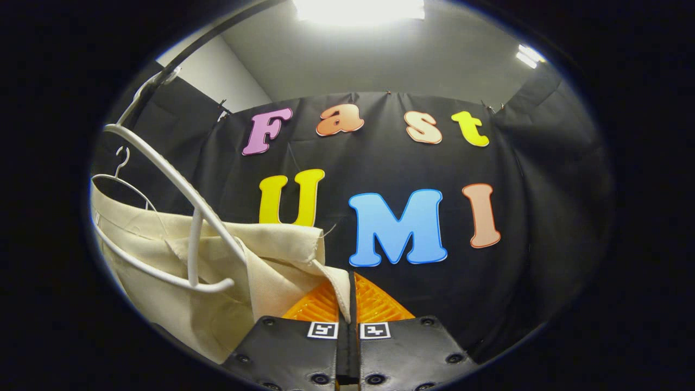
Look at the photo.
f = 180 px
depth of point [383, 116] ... 73.8 cm
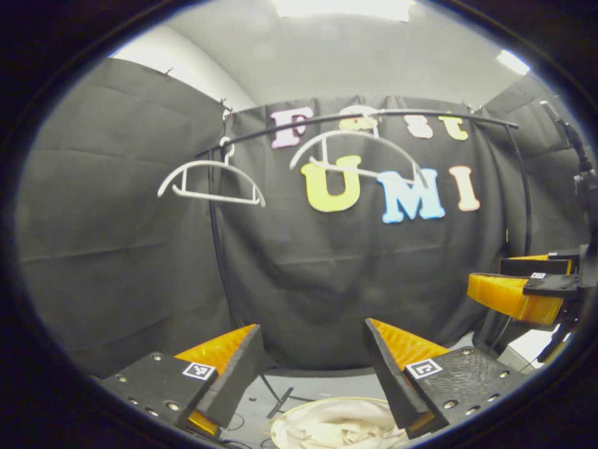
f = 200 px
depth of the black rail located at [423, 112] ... 34.6 cm
